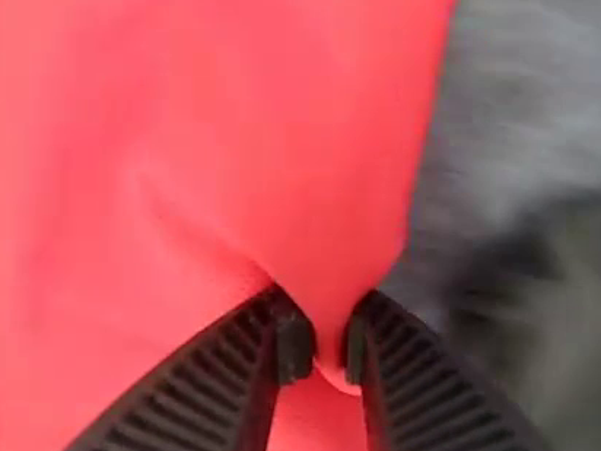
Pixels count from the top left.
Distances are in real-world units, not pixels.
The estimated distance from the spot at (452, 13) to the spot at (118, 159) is 3.5 in.
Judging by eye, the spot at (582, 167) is 6.4 in from the camera.
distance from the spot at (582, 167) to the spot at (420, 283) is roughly 2.0 in
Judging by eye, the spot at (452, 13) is 6.1 in from the camera.
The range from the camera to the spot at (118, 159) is 6.4 in.
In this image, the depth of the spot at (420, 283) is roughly 6.9 in.
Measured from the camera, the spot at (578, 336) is 6.7 in away.
